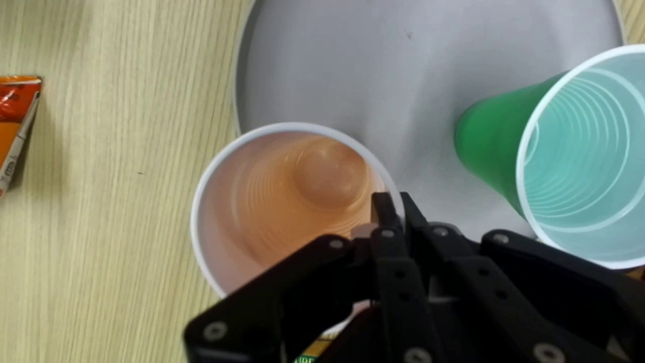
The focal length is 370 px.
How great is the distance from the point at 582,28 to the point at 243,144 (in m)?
0.248

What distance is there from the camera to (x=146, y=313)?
0.303m

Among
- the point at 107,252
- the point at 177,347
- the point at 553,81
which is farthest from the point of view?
the point at 107,252

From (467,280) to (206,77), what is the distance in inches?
9.27

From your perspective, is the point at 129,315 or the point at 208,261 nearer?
the point at 208,261

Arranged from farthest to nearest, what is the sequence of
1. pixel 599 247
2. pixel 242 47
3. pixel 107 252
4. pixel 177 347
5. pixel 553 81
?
1. pixel 107 252
2. pixel 242 47
3. pixel 599 247
4. pixel 553 81
5. pixel 177 347

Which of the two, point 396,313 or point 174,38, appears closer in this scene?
point 396,313

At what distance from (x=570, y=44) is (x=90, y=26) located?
1.108 ft

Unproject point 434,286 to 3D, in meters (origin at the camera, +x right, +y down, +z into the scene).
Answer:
(0.036, 0.035, 0.123)

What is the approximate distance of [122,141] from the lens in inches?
10.93

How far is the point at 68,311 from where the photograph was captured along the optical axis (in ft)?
0.996

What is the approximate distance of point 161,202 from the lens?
28.6 cm

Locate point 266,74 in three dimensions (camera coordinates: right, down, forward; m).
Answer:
(-0.042, -0.076, 0.263)

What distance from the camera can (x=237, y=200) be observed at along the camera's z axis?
7.75 inches

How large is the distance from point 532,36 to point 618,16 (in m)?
0.055

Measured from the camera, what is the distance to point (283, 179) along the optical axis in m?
0.246

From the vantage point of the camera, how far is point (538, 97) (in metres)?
0.151

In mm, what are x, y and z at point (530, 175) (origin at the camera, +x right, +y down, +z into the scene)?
(146, -4, 263)

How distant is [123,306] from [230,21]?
24.0cm

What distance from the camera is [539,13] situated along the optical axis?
25.5 cm

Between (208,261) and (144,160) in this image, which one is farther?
(144,160)

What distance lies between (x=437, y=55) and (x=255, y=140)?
0.162 meters

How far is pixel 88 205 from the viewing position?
28.7 cm
